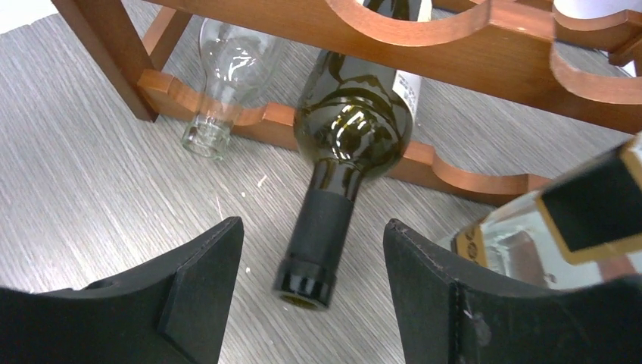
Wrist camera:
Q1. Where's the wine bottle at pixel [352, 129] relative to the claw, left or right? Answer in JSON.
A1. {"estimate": "right"}

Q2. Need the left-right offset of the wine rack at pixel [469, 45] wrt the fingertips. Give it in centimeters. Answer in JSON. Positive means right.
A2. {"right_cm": 6.6}

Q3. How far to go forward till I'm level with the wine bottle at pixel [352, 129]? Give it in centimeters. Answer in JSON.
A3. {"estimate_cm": 5.7}

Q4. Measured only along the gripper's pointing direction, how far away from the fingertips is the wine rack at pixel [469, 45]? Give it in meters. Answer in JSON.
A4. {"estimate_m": 0.049}

